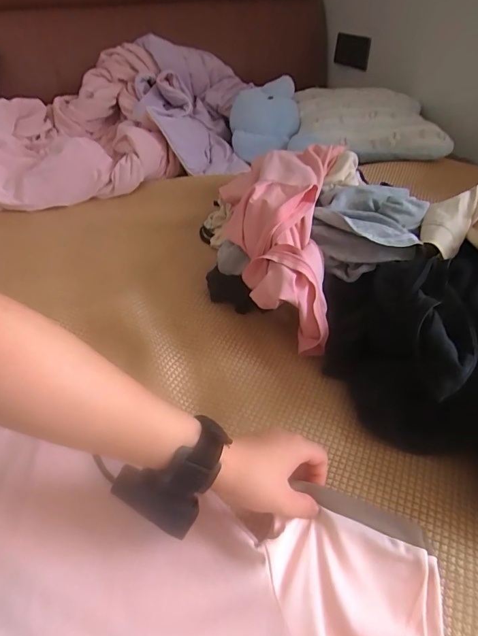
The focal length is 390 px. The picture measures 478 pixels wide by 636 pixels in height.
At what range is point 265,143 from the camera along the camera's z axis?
0.952 metres

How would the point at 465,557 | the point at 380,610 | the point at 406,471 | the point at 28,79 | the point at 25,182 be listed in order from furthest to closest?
1. the point at 28,79
2. the point at 25,182
3. the point at 406,471
4. the point at 465,557
5. the point at 380,610

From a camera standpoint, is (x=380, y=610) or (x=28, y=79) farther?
(x=28, y=79)

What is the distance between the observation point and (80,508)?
35.9cm

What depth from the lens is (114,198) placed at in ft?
2.725

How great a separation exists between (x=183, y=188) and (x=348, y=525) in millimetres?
708

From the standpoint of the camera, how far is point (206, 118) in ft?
3.326

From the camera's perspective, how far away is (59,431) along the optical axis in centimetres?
25.4

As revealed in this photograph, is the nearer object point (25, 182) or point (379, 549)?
point (379, 549)

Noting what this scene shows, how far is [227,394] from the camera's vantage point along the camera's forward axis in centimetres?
44.5

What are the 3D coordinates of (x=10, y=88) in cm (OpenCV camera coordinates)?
(-69.0, -69.4, 118.8)

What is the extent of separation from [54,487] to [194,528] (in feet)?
0.476

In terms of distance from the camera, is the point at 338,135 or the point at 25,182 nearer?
the point at 25,182

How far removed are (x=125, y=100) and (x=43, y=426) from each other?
103.5cm

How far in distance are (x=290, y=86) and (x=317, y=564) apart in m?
1.049

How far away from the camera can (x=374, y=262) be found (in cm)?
50.2

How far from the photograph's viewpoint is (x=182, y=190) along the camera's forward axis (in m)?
0.827

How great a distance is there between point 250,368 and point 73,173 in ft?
1.929

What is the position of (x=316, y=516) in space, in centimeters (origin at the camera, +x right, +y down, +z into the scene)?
(6.8, 17.3, 34.2)

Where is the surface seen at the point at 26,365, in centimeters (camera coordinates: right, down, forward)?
(-12.5, 2.8, 23.2)

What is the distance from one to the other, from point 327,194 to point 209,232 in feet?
0.755

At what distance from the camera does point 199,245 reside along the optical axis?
2.301 feet

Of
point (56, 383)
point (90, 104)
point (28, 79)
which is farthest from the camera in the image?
point (28, 79)
